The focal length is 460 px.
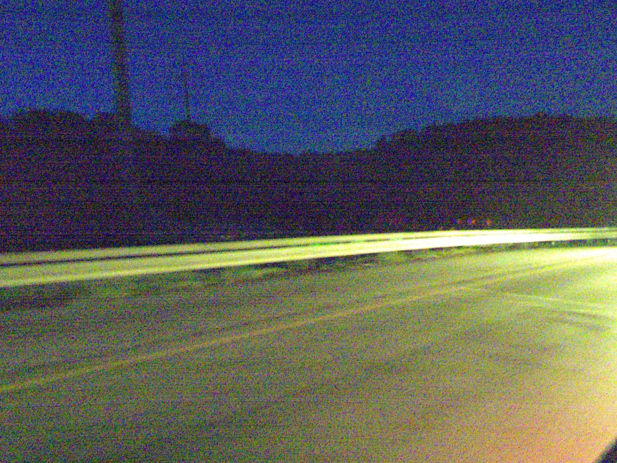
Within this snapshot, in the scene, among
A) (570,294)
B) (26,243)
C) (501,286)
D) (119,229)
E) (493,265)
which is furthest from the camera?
(119,229)

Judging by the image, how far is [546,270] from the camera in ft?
42.5

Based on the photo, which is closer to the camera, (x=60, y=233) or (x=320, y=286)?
(x=320, y=286)

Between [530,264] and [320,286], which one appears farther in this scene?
[530,264]

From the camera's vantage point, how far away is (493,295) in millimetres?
8953

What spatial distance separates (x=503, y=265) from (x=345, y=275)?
5.35 metres

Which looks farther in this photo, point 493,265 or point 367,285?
point 493,265

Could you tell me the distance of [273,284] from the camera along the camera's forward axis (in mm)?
9838

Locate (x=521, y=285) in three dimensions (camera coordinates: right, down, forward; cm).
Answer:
(439, 107, 1015)

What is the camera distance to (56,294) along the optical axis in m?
9.74

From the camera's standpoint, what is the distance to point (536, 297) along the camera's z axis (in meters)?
8.70

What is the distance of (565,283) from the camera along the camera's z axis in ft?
35.0

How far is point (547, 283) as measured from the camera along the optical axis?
35.0 feet

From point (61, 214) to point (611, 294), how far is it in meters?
46.6

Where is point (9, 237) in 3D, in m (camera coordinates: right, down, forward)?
(-28.35, 0.58, 41.01)

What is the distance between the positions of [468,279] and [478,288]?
1.26 meters

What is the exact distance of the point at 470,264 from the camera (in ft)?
46.3

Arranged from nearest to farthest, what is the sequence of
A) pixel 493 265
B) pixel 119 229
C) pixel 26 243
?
pixel 493 265 → pixel 26 243 → pixel 119 229

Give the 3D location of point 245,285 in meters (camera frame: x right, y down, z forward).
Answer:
(-1.37, 1.11, 9.80)

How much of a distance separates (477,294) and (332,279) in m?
3.12

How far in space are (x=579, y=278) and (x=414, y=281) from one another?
4.09 meters

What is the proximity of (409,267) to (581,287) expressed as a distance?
4.15 meters

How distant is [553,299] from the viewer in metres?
8.60
